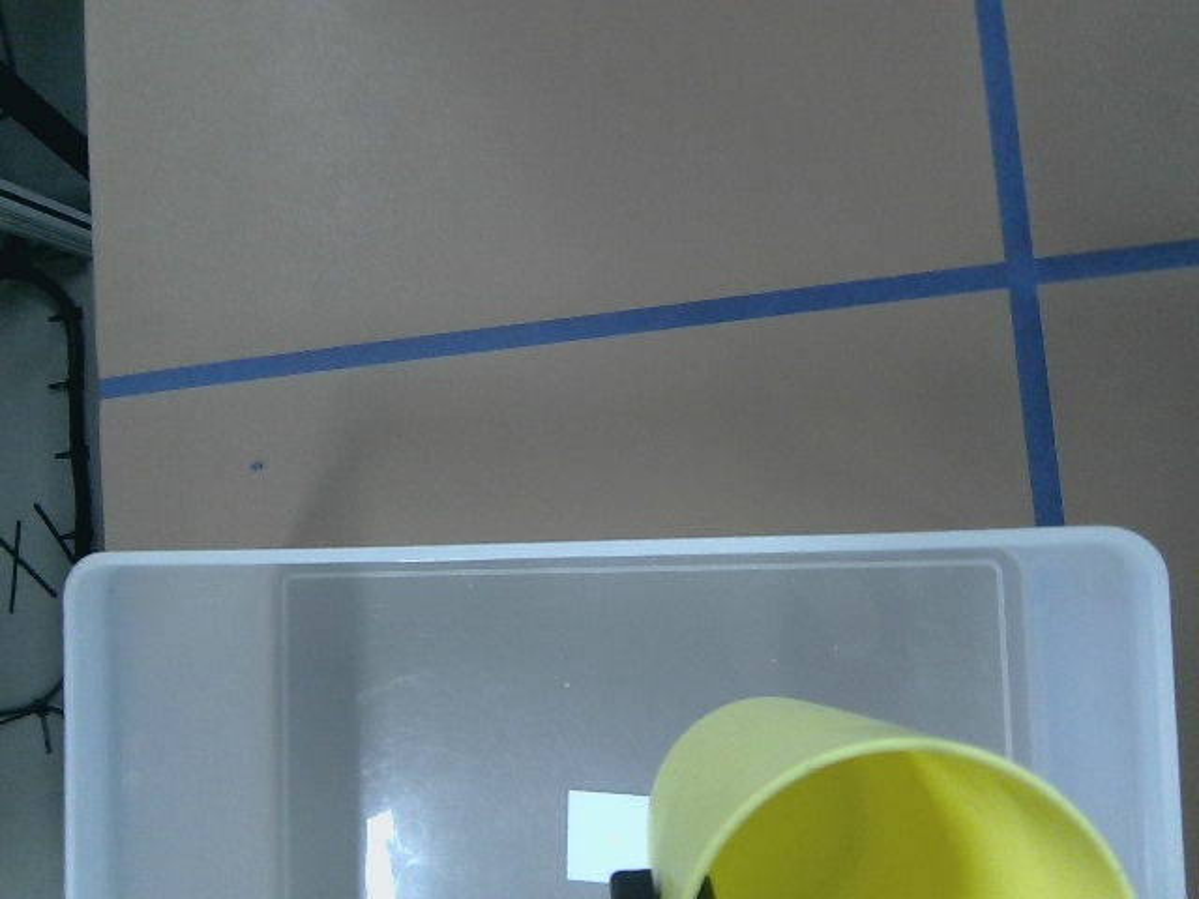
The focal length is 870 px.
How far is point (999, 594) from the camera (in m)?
0.32
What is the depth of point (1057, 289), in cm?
32.3
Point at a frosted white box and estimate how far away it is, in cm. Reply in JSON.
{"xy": [302, 722], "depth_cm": 37.1}
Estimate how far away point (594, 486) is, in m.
0.35
